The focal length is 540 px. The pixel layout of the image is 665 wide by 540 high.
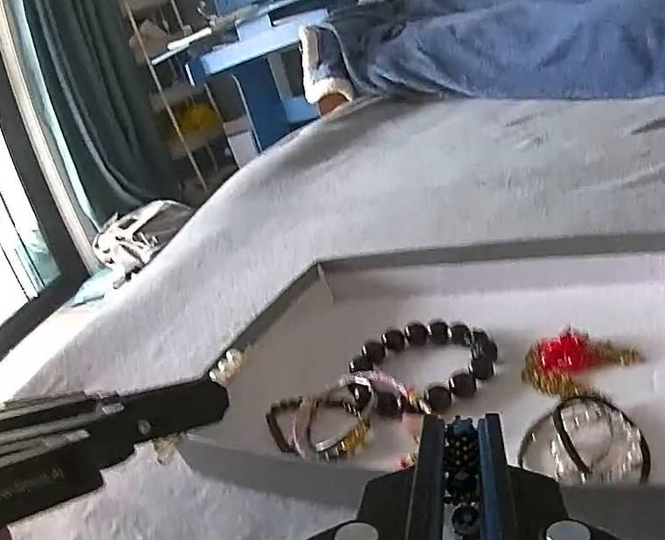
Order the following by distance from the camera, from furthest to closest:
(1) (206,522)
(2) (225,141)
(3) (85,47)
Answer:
(2) (225,141), (3) (85,47), (1) (206,522)

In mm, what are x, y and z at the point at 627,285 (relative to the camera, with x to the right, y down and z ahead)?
(182, 8, 298)

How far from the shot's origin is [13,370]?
1.695 m

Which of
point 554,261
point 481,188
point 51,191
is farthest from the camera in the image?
point 51,191

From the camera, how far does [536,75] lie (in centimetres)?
92.2

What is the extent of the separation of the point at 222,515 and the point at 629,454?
20.2cm

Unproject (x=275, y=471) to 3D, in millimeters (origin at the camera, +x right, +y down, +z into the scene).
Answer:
(-29, 92, 239)

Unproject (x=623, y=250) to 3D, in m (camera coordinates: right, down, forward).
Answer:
(0.175, -0.014, 0.293)

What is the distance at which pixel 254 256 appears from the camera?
1.931 feet

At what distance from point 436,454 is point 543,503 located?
2.6cm

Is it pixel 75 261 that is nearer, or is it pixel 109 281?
pixel 109 281

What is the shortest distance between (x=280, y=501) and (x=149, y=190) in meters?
2.051

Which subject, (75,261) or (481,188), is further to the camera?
(75,261)

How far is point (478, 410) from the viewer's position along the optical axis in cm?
25.8

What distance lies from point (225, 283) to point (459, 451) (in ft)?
1.499

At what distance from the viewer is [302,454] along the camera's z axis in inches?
10.71

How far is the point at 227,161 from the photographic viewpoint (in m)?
2.365

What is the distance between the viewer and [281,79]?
216.6 cm

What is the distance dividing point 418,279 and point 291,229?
280mm

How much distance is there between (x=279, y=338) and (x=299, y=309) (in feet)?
0.105

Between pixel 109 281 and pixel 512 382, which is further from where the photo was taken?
pixel 109 281

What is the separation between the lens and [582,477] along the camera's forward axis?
191mm

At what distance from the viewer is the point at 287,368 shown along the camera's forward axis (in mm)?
357
